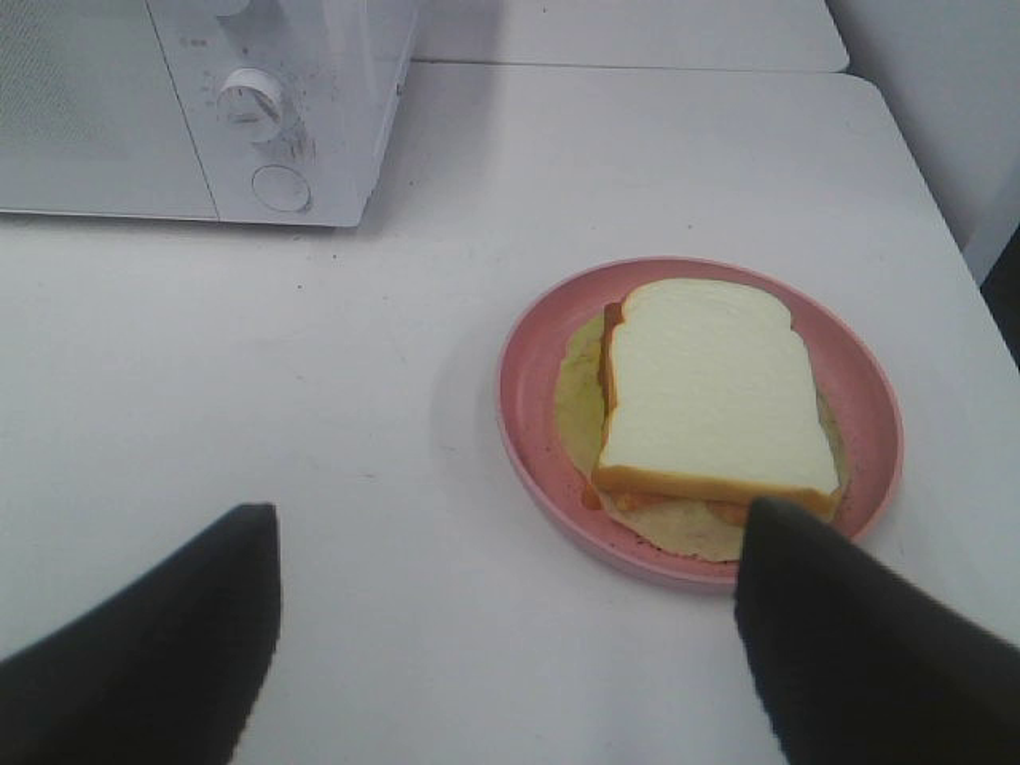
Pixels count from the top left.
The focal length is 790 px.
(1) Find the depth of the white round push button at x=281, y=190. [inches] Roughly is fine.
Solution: 20
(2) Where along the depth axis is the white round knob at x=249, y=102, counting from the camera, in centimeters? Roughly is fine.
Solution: 44
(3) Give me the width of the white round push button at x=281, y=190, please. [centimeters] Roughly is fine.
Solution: 4
